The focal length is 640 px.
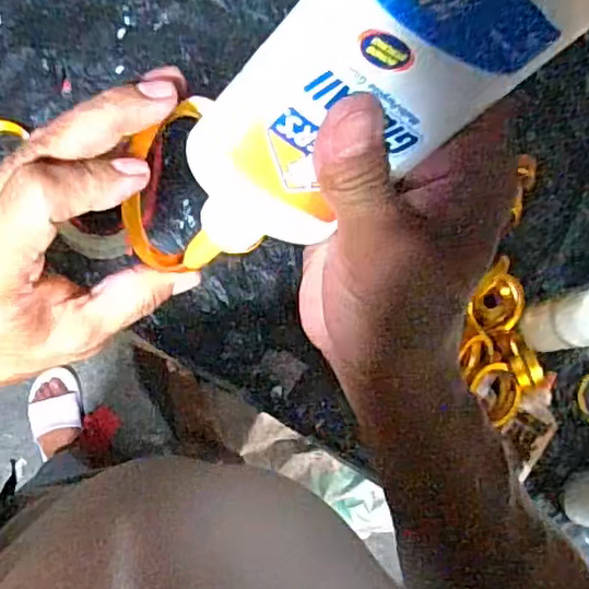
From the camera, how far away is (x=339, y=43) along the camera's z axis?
0.216 m

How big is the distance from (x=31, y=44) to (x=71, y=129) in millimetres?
524

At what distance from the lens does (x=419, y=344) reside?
280 millimetres

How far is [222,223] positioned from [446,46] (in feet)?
0.350

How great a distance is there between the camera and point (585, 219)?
2.744 ft

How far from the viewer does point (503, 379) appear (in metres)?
0.737

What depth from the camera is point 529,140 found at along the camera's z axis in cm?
82.6

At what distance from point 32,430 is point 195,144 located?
1.115 m

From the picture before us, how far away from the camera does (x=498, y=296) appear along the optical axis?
76.3 cm

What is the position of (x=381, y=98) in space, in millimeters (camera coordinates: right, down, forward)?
(27, -61, 229)

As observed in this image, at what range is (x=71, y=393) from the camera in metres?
1.234

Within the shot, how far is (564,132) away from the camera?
82.8cm

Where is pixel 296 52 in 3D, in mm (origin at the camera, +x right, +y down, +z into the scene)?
(-1, -74, 221)

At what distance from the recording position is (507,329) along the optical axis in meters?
0.768

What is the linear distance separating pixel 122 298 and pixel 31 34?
1.717ft

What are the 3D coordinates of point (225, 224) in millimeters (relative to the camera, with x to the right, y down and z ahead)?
(-30, -27, 276)
